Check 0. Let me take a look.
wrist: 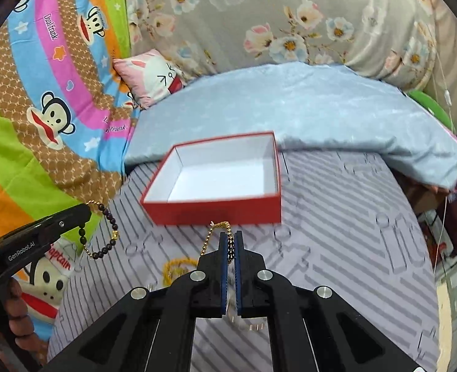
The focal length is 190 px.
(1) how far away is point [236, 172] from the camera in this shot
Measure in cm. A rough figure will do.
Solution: 40 centimetres
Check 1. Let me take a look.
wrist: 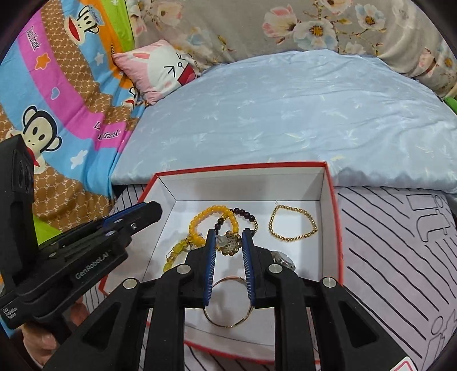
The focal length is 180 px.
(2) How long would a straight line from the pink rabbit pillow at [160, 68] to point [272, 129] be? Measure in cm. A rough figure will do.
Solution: 69 centimetres
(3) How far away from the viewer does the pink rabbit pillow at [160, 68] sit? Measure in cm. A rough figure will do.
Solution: 62 centimetres
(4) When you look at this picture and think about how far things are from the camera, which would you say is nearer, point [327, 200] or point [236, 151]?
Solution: Point [327, 200]
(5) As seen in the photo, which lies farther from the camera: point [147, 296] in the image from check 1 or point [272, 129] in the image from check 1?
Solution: Point [272, 129] in the image from check 1
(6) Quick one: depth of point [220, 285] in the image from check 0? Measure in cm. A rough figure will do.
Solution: 7 centimetres
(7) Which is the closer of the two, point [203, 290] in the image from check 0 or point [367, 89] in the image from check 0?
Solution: Point [203, 290] in the image from check 0
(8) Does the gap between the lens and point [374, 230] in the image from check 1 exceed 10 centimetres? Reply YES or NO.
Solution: YES
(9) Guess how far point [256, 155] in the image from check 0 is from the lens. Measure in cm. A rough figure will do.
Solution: 42 centimetres
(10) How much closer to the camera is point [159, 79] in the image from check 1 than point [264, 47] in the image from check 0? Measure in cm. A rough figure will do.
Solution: 22 centimetres
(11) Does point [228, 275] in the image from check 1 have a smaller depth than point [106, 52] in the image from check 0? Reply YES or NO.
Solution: YES
